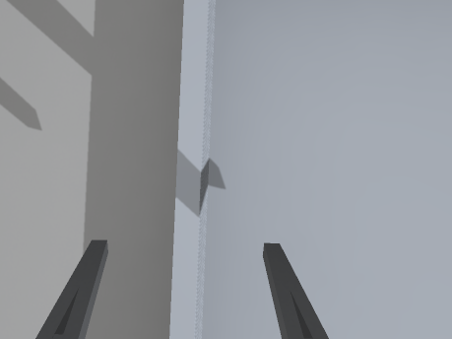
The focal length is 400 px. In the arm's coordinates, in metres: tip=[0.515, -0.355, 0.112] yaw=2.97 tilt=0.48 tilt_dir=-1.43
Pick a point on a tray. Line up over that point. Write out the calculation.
Tray: at (396, 143)
Going straight down, the gripper lands at: (195, 233)
Gap right in the picture ≈ 0.055 m
Gap up in the picture ≈ 0.028 m
Picture right, in the arm's axes = (cos(yaw), sin(yaw)) = (cos(2.97), sin(2.97)) = (-0.985, 0.171)
Picture up, in the arm's axes = (-sin(yaw), cos(yaw)) = (-0.171, -0.985)
Move = gap right × picture right + gap up × picture up = 0.055 × (-0.985, 0.171) + 0.028 × (-0.171, -0.985) = (-0.059, -0.018) m
Target = tip + move = (0.515, -0.355) + (-0.059, -0.018) = (0.456, -0.373) m
Distance to move = √((-0.059)² + (-0.018)²) = 0.062 m
Lined up to begin with (within 0.02 m)? 0.062 ≥ 0.02, so no
